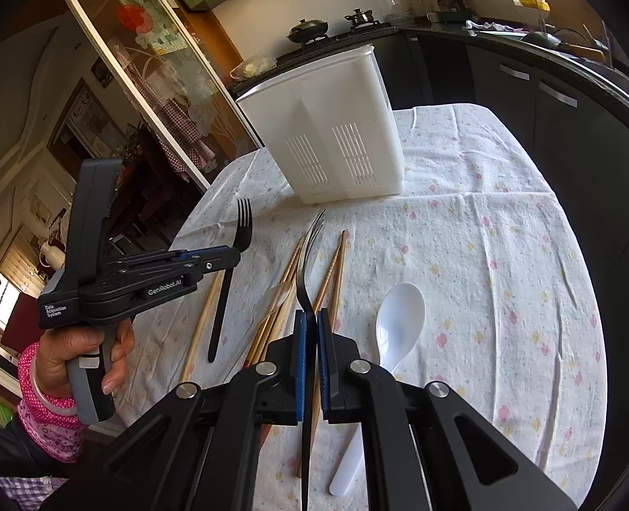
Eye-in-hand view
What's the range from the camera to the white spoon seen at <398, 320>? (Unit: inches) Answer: Estimated at 7 in.
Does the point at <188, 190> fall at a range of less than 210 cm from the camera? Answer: Yes.
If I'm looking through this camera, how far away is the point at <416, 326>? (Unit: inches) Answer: It's 7 in away.
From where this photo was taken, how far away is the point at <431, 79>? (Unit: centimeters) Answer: Roughly 112 cm.
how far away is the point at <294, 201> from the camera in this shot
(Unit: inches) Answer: That's 13 in.
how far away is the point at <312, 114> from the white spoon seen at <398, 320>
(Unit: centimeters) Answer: 19 cm
